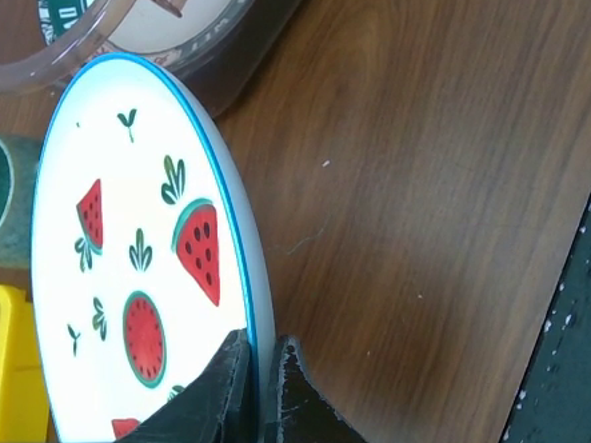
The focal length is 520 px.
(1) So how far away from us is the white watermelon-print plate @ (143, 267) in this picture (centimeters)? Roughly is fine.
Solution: 21 centimetres or so.
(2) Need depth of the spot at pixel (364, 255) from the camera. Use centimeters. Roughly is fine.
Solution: Close to 34 centimetres.
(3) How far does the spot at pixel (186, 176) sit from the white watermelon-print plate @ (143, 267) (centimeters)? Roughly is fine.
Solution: About 5 centimetres.
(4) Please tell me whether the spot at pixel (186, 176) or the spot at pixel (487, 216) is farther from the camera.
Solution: The spot at pixel (487, 216) is the farther one.
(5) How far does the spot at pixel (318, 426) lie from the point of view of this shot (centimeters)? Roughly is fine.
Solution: Around 8 centimetres.
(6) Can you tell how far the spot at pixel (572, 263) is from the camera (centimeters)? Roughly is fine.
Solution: Somewhere near 29 centimetres.
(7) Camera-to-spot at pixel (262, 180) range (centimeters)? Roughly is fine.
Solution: Depth: 38 centimetres.
